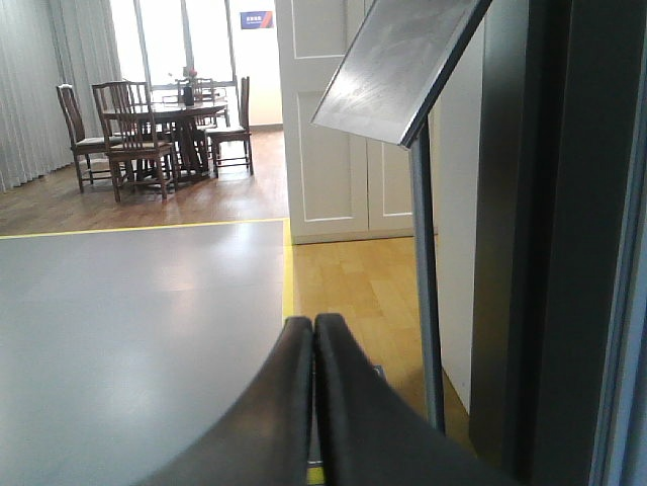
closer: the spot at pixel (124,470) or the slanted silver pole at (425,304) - the slanted silver pole at (425,304)
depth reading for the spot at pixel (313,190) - 2.99 metres
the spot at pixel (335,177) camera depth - 2.96 metres
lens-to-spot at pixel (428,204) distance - 0.67 metres
